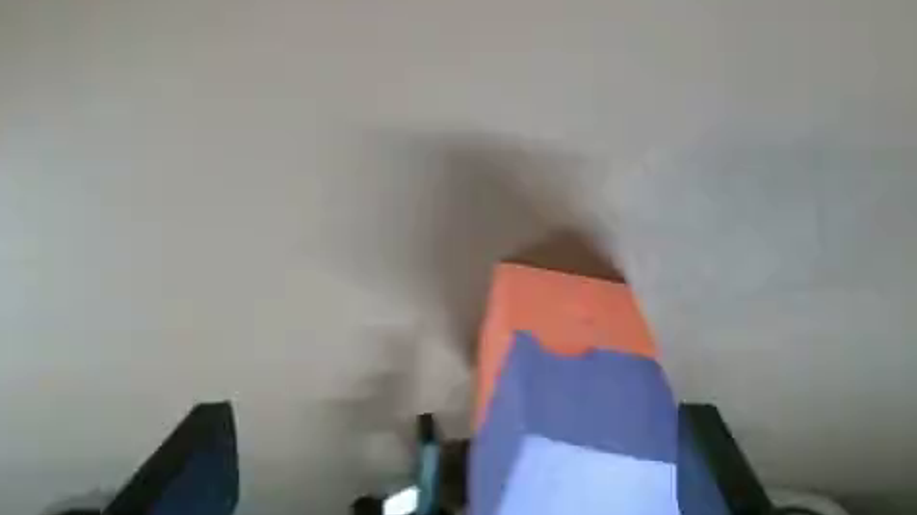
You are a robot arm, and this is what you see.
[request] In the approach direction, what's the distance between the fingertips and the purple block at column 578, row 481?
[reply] approx. 83 millimetres
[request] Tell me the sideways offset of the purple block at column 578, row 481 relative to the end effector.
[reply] right 33 millimetres
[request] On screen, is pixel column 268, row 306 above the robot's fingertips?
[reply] yes
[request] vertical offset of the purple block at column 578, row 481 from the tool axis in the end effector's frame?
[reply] down 65 millimetres
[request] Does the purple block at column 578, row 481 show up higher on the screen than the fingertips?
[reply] no
